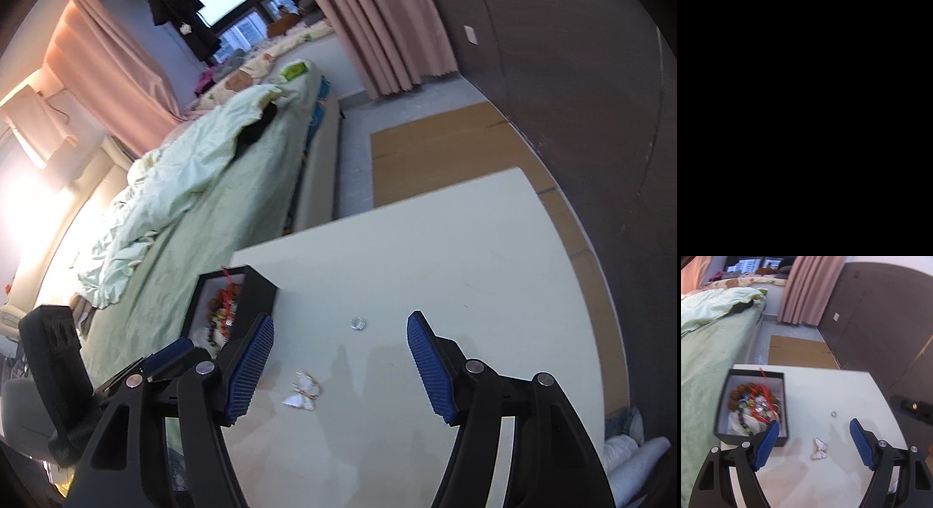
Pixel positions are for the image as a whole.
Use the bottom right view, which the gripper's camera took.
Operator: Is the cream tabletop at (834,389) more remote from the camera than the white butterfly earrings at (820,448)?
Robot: yep
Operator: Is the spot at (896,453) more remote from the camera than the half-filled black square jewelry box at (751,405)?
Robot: nope
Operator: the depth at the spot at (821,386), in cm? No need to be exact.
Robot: 30 centimeters
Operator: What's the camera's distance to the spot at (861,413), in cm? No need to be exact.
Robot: 27 centimeters
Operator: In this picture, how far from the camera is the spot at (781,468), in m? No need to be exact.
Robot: 0.15 meters
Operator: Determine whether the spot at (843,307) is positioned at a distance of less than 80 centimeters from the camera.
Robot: nope
